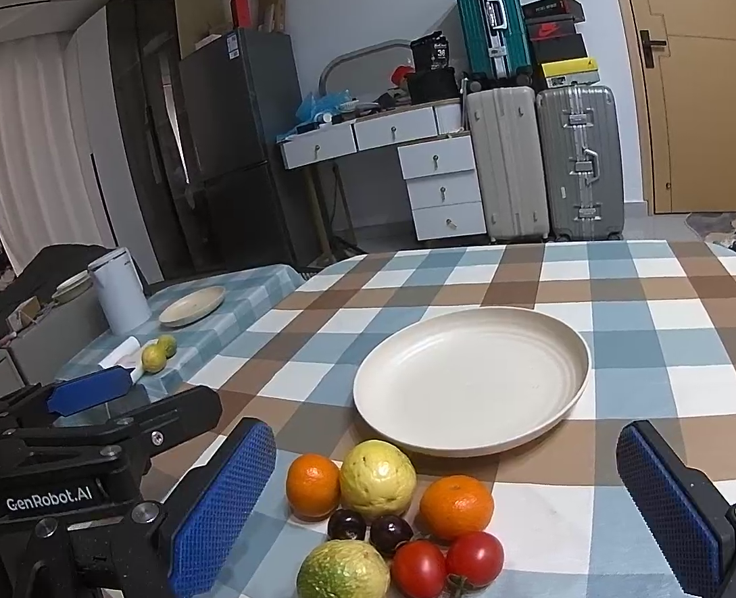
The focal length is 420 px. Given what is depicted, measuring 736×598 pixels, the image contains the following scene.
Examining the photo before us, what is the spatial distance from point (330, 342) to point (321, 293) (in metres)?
0.171

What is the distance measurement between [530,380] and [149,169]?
9.886 ft

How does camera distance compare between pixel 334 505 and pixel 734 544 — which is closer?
pixel 734 544

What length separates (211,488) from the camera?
0.081 meters

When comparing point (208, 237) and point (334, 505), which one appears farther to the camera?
point (208, 237)

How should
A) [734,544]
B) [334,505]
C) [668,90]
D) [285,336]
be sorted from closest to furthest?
1. [734,544]
2. [334,505]
3. [285,336]
4. [668,90]

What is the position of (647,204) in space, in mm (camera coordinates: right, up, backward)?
(1554, 559, -1916)

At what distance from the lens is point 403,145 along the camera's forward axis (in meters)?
1.850

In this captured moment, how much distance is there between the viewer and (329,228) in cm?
250.0

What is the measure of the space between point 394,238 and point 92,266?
68.47 inches

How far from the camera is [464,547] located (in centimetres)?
18.3

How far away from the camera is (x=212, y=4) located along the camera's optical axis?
218.7 cm

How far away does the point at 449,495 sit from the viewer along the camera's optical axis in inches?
8.28

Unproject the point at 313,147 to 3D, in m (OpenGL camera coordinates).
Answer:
(-0.296, 0.755, -1.987)

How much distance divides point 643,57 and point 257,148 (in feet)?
7.007

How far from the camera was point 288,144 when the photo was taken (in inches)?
79.82

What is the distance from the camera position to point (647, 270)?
44.7 centimetres

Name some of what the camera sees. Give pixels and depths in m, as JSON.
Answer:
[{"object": "green-yellow citrus", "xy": [343, 581], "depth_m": 0.167}, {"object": "empty cream plate", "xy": [472, 380], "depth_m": 0.349}, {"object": "yellow citrus", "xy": [377, 478], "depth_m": 0.227}]
